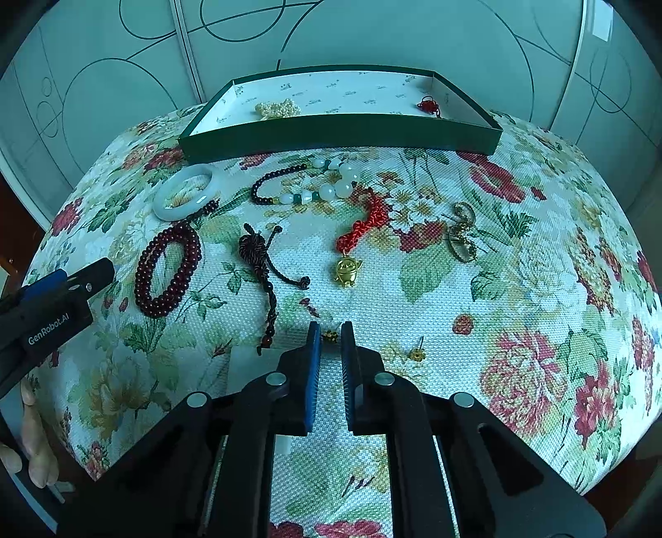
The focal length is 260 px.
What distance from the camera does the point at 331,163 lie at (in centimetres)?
19.9

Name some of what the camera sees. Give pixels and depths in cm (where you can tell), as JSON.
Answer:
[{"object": "gold clasp", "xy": [461, 237], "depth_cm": 15.7}, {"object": "green tray", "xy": [339, 133], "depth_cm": 20.8}, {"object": "red knot charm", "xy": [427, 104], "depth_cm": 26.2}, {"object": "white bangle", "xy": [182, 193]}, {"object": "dark braided cord", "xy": [256, 249]}, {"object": "gold charm", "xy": [359, 231], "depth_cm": 16.0}]

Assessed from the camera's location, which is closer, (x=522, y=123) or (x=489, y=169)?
(x=489, y=169)

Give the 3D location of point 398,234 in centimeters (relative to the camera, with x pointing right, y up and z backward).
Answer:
(4.4, 2.1, -16.5)

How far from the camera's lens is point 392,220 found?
0.562 ft

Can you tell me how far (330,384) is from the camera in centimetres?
11.7

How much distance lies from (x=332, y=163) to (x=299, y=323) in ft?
0.438

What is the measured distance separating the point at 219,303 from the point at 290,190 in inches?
4.03

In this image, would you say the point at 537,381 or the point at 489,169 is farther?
the point at 489,169

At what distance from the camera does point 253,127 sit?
0.641 feet

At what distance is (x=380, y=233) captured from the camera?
0.542ft

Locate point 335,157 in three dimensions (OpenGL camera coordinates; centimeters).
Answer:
(0.4, 9.8, -21.4)

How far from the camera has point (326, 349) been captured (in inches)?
4.98

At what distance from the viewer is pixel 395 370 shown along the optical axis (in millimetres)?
119

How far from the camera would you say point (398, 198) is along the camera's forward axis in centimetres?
18.3

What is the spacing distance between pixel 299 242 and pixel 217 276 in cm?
5.9

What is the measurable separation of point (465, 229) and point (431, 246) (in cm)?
3.1

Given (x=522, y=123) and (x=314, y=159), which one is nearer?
(x=314, y=159)
